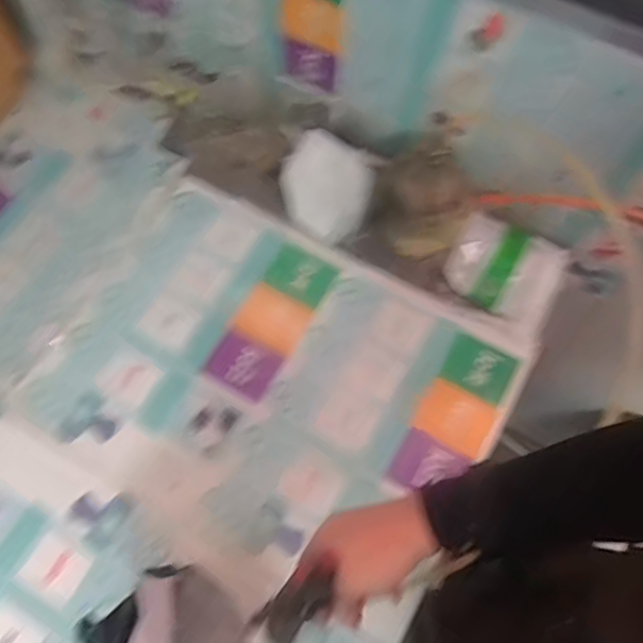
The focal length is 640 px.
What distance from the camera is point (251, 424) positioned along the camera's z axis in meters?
0.768

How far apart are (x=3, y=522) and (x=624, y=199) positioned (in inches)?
31.81

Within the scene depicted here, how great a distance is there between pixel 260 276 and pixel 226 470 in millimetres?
256

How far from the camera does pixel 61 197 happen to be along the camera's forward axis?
2.886ft

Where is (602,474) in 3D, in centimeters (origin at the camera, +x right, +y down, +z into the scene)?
(21.2, 11.6, 48.6)

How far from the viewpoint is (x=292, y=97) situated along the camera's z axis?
2.911 feet

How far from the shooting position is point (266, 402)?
0.784 m

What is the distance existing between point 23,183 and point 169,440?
42.1cm

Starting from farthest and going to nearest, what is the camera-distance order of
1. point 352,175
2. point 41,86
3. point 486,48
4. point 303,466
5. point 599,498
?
point 41,86 > point 352,175 > point 303,466 > point 486,48 > point 599,498

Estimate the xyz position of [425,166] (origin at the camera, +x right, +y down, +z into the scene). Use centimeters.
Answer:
(11.9, -17.7, 73.6)

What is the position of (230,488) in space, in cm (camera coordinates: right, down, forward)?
(-10.7, 19.6, 75.0)

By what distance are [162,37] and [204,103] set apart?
0.349 feet

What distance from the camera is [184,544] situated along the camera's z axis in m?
0.726

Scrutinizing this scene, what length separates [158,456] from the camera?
29.87 inches

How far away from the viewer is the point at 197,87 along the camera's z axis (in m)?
0.935

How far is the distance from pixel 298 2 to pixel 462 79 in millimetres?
218

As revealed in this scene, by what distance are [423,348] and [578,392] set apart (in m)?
0.508

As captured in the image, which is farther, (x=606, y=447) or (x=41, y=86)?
(x=41, y=86)

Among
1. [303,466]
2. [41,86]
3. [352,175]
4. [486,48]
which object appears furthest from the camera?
[41,86]

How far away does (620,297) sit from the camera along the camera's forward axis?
91.1cm

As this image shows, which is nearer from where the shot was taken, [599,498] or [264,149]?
[599,498]

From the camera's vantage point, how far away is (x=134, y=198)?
0.883 meters
